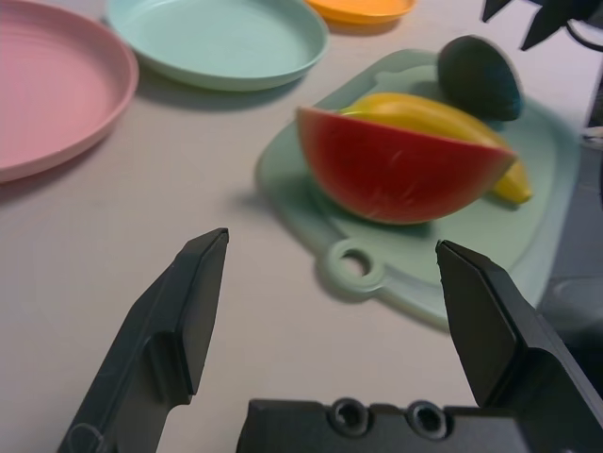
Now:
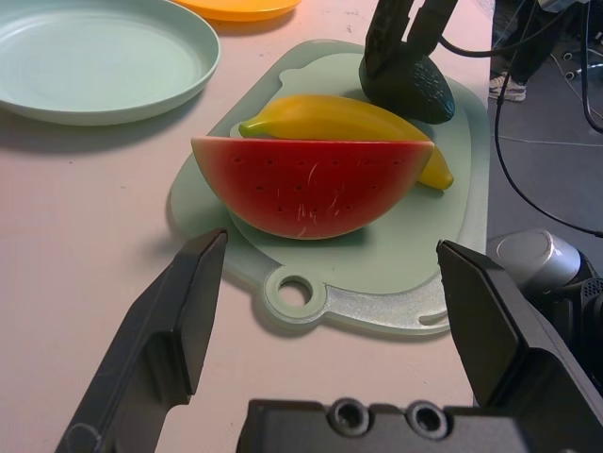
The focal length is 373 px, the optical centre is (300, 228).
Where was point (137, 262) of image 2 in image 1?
[224, 208]
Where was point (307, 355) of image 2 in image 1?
[356, 319]
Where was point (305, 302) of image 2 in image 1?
[364, 274]
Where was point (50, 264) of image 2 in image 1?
[156, 194]
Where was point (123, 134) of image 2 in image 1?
[230, 101]
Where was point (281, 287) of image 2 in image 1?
[344, 256]
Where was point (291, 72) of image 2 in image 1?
[387, 74]
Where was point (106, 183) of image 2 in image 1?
[210, 139]
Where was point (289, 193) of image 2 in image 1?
[370, 173]
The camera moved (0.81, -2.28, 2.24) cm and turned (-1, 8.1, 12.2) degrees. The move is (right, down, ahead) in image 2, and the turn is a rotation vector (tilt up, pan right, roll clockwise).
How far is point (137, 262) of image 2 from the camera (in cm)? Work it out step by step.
Match in image 1: (224, 208)
Lens distortion: small
Without the rotation = (224, 208) rotated by (1, -8.1, -12.2) degrees = (164, 224)
Parallax in y = 224 - 262 = -38 px
Pixels from centre = 224 - 228 = -4 px
Depth = (focal length * move down - pixels from centre * move ahead) / parallax = (373 * (-2.28) - (-4) * 2.24) / (-38) = (-850.44 - (-8.96)) / (-38) = -841.48 / (-38) = 22.1 cm
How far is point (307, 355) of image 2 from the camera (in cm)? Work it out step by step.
Match in image 1: (356, 319)
Lens distortion: small
Without the rotation = (356, 319) rotated by (1, -8.1, -12.2) degrees = (320, 303)
Parallax in y = 303 - 355 = -52 px
Pixels from centre = 303 - 228 = 75 px
Depth = (focal length * move down - pixels from centre * move ahead) / parallax = (373 * (-2.28) - 75 * 2.24) / (-52) = (-850.44 - 168) / (-52) = -1018.44 / (-52) = 19.6 cm
